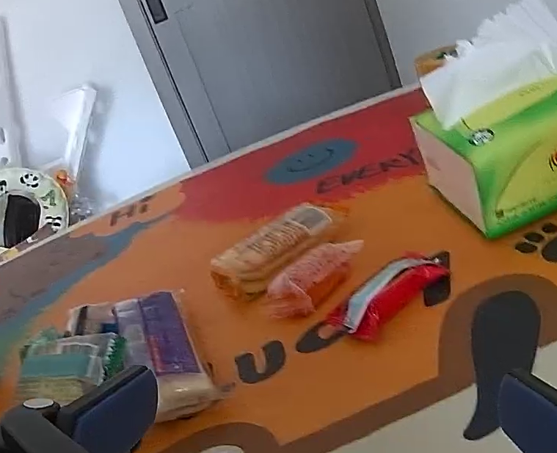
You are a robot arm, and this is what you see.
Q1. Could you tell me how far apart point column 362, row 366 and point column 55, row 86 really are?
A1. approximately 1.9m

Q2. Straight-line distance, point column 329, row 18 to point column 244, row 19?
A2. approximately 0.3m

Q3. Not the pixel distance, the real one: how far is point column 243, row 299 from point column 255, row 94?
A3. approximately 1.7m

Q4. how much further is point column 329, row 18 than point column 362, row 366 from the cam
A4. approximately 1.7m

Q5. Tell me if point column 255, row 94 is nearer to the camera than 1m. Write 1 for yes and 0 for no.
A5. 0

Q6. Estimate how far from the lens point column 244, row 19 is.
A6. approximately 1.9m

Q7. Point column 55, row 86 vs point column 243, row 299: is the first one farther from the camera? Write 1 for yes and 0 for no.
A7. 1

Q8. In this picture, how far from the camera is point column 73, row 167?
A8. approximately 1.9m

